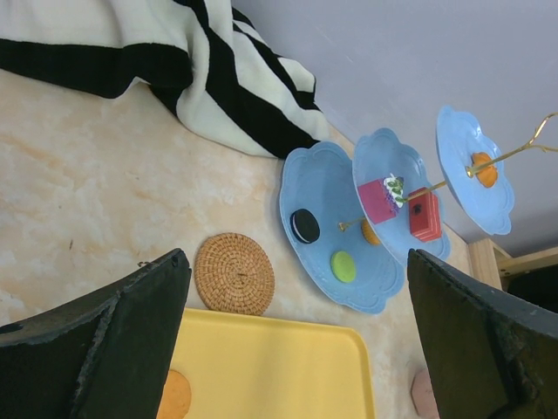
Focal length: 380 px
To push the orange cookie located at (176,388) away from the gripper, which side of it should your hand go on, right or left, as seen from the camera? Right.
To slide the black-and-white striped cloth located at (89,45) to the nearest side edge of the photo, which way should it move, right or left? Left.
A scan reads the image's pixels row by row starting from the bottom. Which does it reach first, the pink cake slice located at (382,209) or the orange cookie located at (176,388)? The orange cookie.
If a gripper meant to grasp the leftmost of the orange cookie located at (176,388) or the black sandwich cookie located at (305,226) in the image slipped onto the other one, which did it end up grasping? The black sandwich cookie.
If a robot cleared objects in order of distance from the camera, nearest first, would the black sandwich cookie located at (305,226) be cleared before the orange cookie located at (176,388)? No.
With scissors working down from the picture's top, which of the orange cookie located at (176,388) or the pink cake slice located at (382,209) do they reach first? The pink cake slice.
